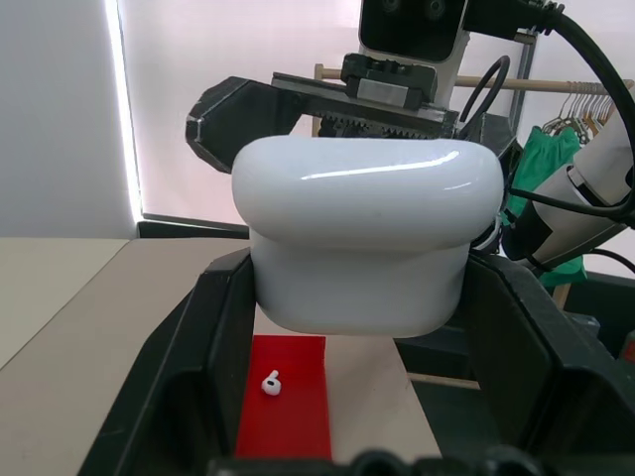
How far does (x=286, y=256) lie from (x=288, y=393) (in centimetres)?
29.2

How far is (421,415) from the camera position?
1.085 ft

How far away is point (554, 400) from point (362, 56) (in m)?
0.14

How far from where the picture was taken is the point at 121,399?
61mm

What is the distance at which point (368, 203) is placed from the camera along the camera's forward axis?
0.07m

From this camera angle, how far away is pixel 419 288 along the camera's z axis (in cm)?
8.7

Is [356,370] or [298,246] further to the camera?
[356,370]

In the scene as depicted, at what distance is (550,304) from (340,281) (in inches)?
1.63

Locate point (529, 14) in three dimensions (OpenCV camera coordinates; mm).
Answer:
(79, -84, 143)

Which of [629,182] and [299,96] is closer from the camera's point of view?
[299,96]

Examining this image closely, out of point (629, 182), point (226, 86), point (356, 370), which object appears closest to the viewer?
point (226, 86)

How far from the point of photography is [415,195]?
73 mm

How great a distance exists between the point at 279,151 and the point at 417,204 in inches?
1.15

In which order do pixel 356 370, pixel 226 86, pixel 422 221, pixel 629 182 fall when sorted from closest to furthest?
pixel 422 221 → pixel 226 86 → pixel 629 182 → pixel 356 370

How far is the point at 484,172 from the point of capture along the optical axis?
7.4cm

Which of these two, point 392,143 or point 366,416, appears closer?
point 392,143

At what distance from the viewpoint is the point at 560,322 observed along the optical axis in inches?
2.55

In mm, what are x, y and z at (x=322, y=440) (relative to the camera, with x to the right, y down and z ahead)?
(4, 156, 300)

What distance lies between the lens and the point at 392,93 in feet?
0.49

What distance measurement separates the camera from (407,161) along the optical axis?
0.07 metres

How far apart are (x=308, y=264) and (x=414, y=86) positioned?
99 millimetres

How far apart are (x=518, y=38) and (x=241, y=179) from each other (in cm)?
13.2

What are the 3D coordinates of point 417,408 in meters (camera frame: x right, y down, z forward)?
(0.087, 0.146, 0.338)
